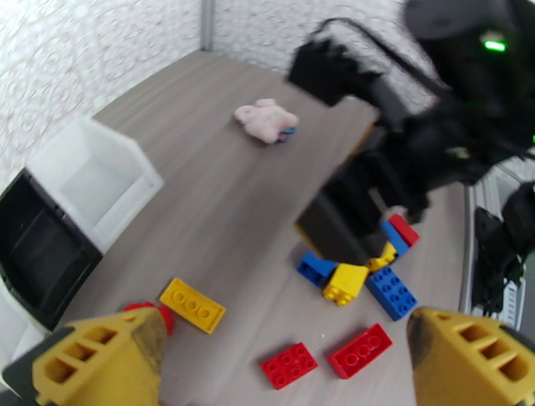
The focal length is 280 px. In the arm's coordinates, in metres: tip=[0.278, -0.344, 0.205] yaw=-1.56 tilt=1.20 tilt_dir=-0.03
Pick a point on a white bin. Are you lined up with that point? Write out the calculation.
White bin: at (95, 171)
Where the gripper would land if it went straight down: (257, 370)
Offset right in the image ≈ -0.264 m
Offset up in the image ≈ 0.237 m
Image right, in the arm's axes = (cos(yaw), sin(yaw)) = (cos(-1.56), sin(-1.56)) = (0.011, -1.000)
Image up, in the arm's axes = (-sin(yaw), cos(yaw)) = (1.000, 0.011)
Move = offset right * image right + offset up * image up = -0.264 * (0.011, -1.000) + 0.237 * (1.000, 0.011) = (0.234, 0.267) m
Target = tip + move = (0.278, -0.344) + (0.234, 0.267) = (0.512, -0.077) m
Distance to move = sqrt(0.234^2 + 0.267^2) = 0.355 m
Lined up (within 0.02 m)? 0.355 >= 0.02, so no
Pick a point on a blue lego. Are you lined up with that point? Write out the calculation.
Blue lego: at (383, 284)
Where the gripper would land if it went straight down: (257, 370)
Offset right in the image ≈ 0.139 m
Offset up in the image ≈ 0.093 m
Image right, in the arm's axes = (cos(yaw), sin(yaw)) = (cos(-1.56), sin(-1.56)) = (0.011, -1.000)
Image up, in the arm's axes = (-sin(yaw), cos(yaw)) = (1.000, 0.011)
Move = offset right * image right + offset up * image up = 0.139 * (0.011, -1.000) + 0.093 * (1.000, 0.011) = (0.095, -0.138) m
Target = tip + move = (0.278, -0.344) + (0.095, -0.138) = (0.373, -0.482) m
Distance to move = sqrt(0.095^2 + (-0.138)^2) = 0.168 m
Lined up (within 0.02 m)? 0.168 >= 0.02, so no
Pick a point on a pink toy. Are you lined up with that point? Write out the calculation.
Pink toy: at (264, 120)
Where the gripper would land if it went straight down: (257, 370)
Offset right in the image ≈ -0.008 m (measured parallel to the ground, though from here the point appears right of the landing spot)
Offset up in the image ≈ 0.332 m
Image right, in the arm's axes = (cos(yaw), sin(yaw)) = (cos(-1.56), sin(-1.56)) = (0.011, -1.000)
Image up, in the arm's axes = (-sin(yaw), cos(yaw)) = (1.000, 0.011)
Move = offset right * image right + offset up * image up = -0.008 * (0.011, -1.000) + 0.332 * (1.000, 0.011) = (0.332, 0.012) m
Target = tip + move = (0.278, -0.344) + (0.332, 0.012) = (0.610, -0.332) m
Distance to move = sqrt(0.332^2 + 0.012^2) = 0.332 m
Lined up (within 0.02 m)? 0.332 >= 0.02, so no
